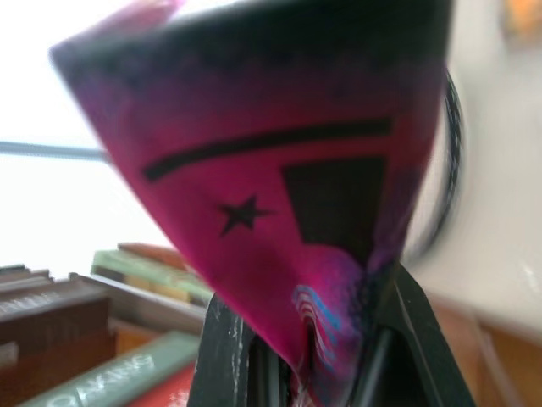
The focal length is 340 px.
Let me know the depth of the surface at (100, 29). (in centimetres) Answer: around 5cm
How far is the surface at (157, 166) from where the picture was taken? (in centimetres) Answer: around 6cm
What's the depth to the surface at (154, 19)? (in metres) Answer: around 0.04m
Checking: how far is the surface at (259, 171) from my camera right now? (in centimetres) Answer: around 6cm
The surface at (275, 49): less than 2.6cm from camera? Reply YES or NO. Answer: NO
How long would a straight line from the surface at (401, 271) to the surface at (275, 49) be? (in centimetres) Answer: around 5cm
